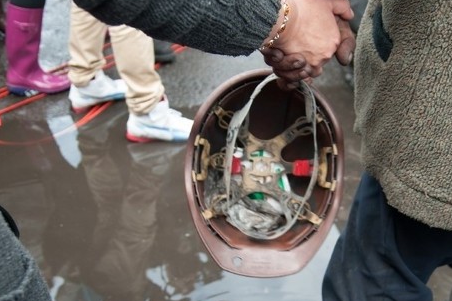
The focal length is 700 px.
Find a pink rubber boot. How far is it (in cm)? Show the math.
Pixel: (27, 54)
Endpoints: (14, 5), (37, 91)
Apparent span = √((37 - 14)² + (91 - 5)²) = 89 px
True span ≈ 30.1 cm
Distance = focal length · true span / apparent span = 700 · 30.1 / 89 = 236.7 cm
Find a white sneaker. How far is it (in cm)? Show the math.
Pixel: (158, 125)
Endpoints: (126, 127), (193, 122)
Apparent span = √((193 - 126)² + (127 - 122)²) = 67 px
True span ≈ 21.4 cm
Distance = focal length · true span / apparent span = 700 · 21.4 / 67 = 223.6 cm
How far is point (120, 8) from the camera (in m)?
0.94
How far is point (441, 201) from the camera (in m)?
1.18
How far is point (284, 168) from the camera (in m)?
1.43
